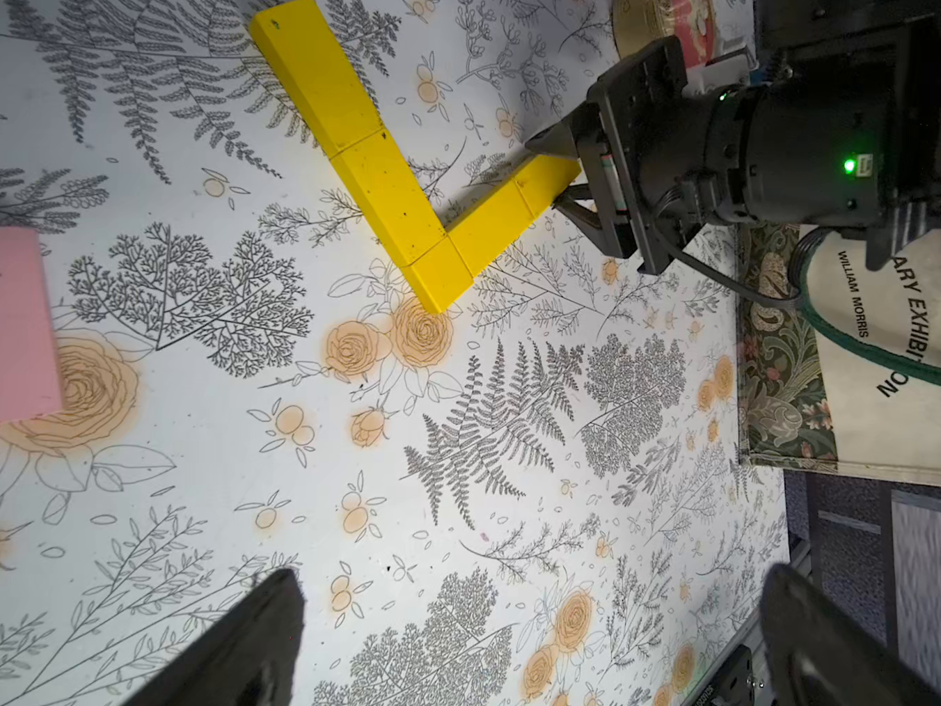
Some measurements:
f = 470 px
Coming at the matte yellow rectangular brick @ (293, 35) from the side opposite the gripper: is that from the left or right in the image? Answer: left
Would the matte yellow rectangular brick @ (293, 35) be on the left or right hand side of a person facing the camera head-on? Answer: right
